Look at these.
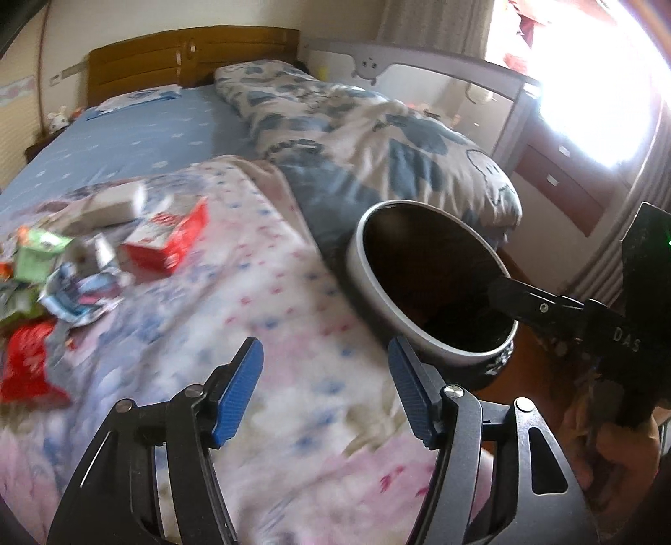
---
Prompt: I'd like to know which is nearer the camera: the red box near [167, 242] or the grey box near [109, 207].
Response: The red box is closer to the camera.

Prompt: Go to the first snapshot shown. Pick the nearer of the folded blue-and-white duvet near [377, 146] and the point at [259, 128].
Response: The folded blue-and-white duvet near [377, 146], I think.

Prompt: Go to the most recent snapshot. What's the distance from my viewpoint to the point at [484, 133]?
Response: Somewhere near 665 millimetres.

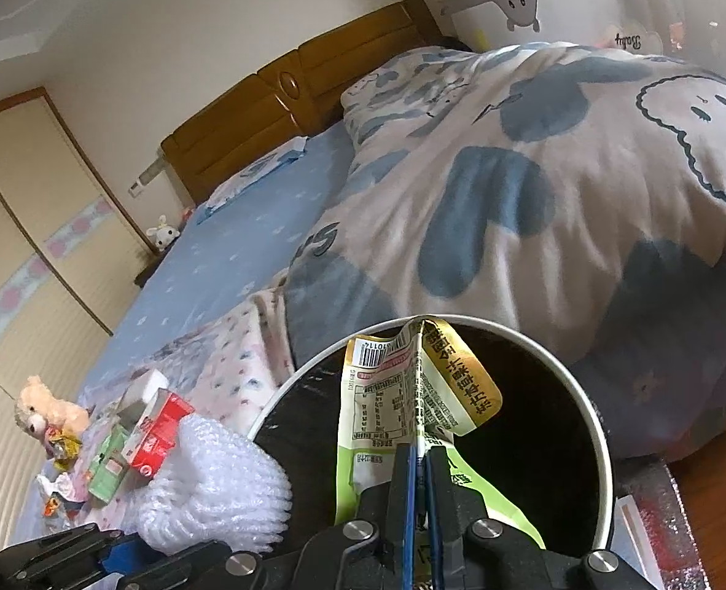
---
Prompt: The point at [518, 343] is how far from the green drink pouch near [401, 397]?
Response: That's roughly 72 millimetres.

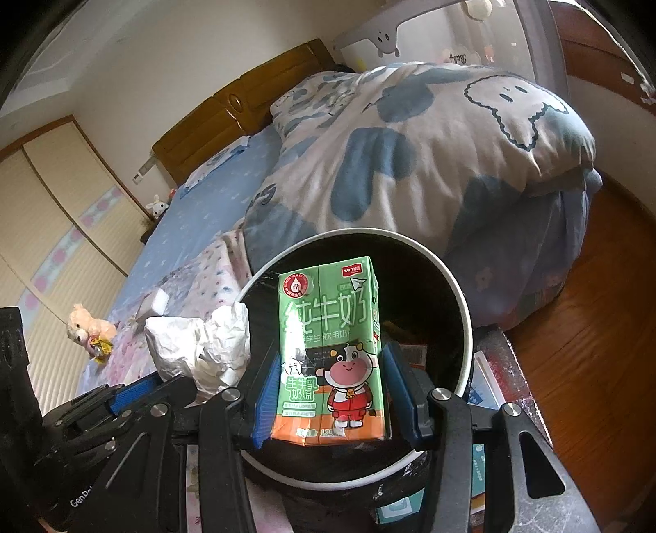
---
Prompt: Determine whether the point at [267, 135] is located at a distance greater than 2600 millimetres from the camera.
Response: No.

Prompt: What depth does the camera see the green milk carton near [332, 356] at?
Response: The green milk carton near [332, 356] sits about 101 millimetres away.

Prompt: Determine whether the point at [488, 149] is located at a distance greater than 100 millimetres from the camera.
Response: Yes.

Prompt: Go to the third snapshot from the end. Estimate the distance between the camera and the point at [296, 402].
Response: Estimated at 146 millimetres.

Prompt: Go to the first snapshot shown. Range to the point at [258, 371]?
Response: I'd say 107 millimetres.

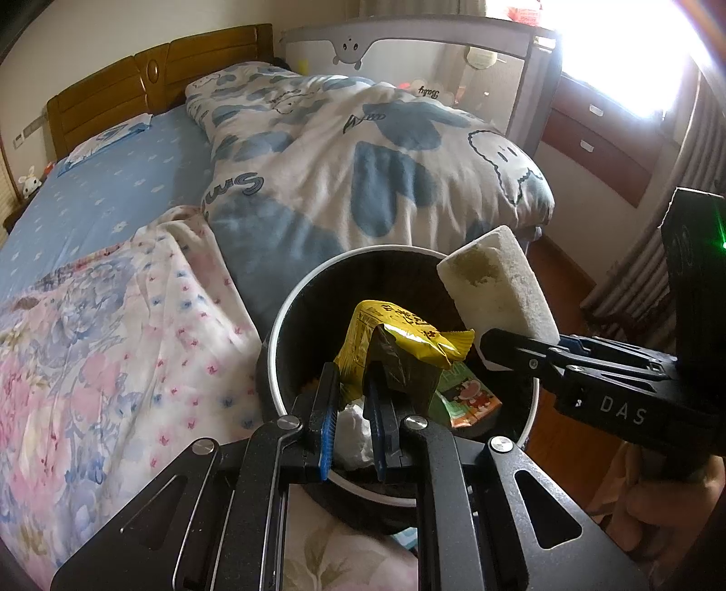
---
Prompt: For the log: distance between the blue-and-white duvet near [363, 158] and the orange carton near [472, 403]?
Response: 308 millimetres or so.

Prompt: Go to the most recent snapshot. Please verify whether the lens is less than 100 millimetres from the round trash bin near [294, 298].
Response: No.

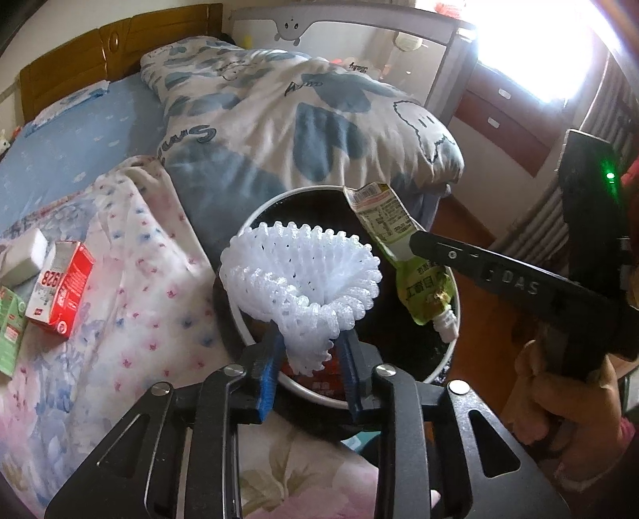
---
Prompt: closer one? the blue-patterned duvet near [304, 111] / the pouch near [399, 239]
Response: the pouch

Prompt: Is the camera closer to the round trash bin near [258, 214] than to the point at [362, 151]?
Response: Yes.

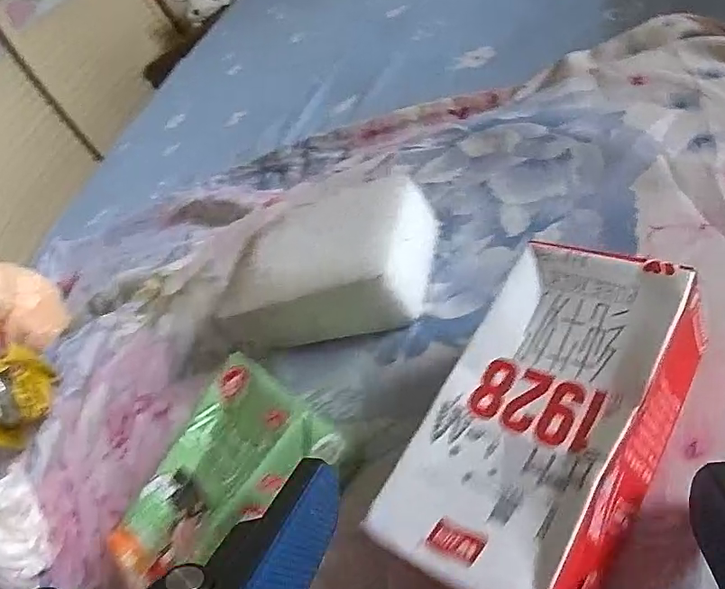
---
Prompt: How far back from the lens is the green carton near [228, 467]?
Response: Close to 156 millimetres.

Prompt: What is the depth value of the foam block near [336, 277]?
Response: The foam block near [336, 277] sits about 184 millimetres away.

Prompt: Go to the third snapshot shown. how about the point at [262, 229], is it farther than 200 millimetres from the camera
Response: Yes.

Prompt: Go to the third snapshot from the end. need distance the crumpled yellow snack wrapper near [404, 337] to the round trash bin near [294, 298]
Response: I'd say 119 millimetres.

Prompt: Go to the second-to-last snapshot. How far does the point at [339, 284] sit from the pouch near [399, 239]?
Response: Just about 78 millimetres.

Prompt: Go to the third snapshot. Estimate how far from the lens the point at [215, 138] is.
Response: About 1783 millimetres from the camera.

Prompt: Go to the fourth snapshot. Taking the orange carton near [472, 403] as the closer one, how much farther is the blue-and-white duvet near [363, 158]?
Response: by 136 millimetres

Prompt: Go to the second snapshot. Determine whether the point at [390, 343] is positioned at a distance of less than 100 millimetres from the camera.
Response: No.

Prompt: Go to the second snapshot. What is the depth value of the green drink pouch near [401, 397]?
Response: That's 136 millimetres.

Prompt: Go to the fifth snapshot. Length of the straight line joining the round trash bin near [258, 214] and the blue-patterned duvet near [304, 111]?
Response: About 236 millimetres apart.

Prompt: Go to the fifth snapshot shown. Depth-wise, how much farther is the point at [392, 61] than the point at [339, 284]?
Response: Around 489 millimetres, I think.

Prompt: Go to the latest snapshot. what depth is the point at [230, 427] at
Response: Estimated at 166 millimetres.

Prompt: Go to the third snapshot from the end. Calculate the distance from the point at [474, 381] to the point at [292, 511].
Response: It's about 172 millimetres.

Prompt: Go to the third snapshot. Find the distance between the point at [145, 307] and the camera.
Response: Its depth is about 363 millimetres.

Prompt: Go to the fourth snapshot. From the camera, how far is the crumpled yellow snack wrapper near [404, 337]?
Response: Roughly 92 millimetres from the viewpoint.

